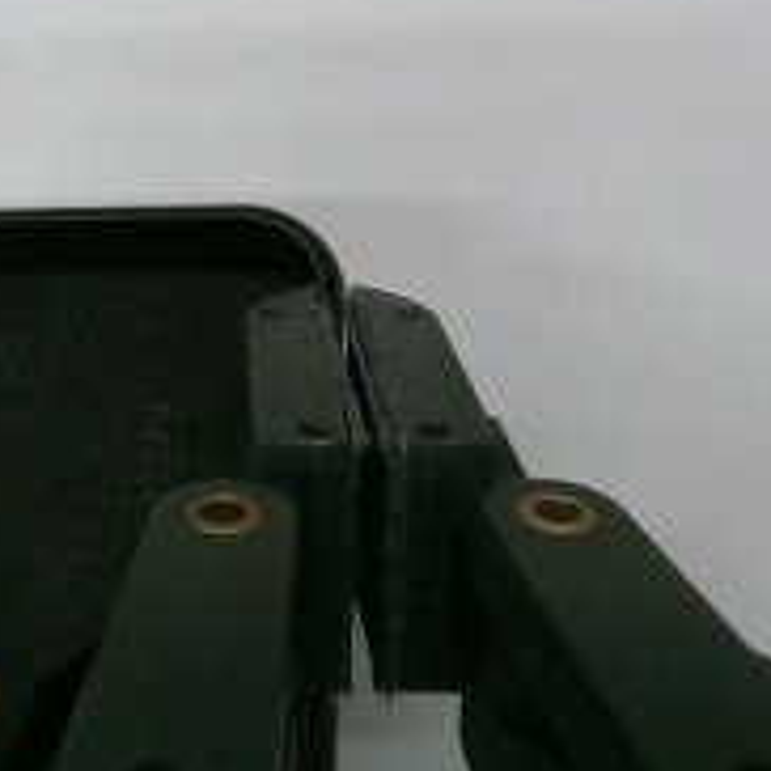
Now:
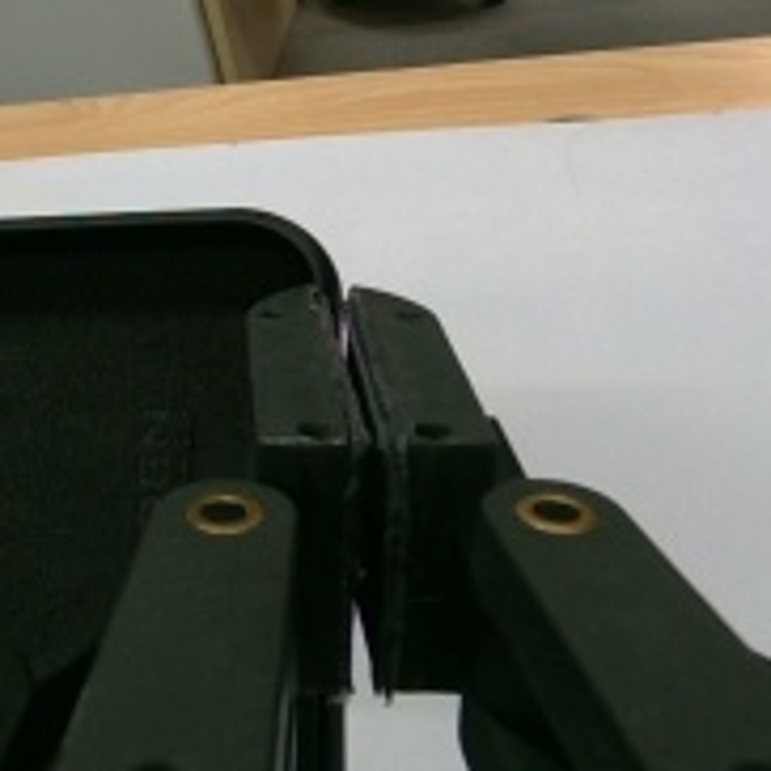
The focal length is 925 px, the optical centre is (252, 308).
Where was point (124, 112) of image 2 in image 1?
out of view
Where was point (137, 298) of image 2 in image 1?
moved
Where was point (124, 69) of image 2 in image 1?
out of view
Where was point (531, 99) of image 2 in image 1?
out of view
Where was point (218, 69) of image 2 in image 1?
out of view
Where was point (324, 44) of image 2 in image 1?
out of view
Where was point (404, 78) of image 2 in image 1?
out of view
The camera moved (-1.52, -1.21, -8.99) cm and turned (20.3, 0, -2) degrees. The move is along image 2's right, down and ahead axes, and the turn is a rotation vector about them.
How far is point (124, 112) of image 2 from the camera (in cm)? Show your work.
Same point in image 1: out of view, so can't triangulate
Depth by eye ~ 50.9 cm
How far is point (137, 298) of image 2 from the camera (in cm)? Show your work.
Same point in image 1: it moved, so can't triangulate
Depth by eye ~ 10.2 cm
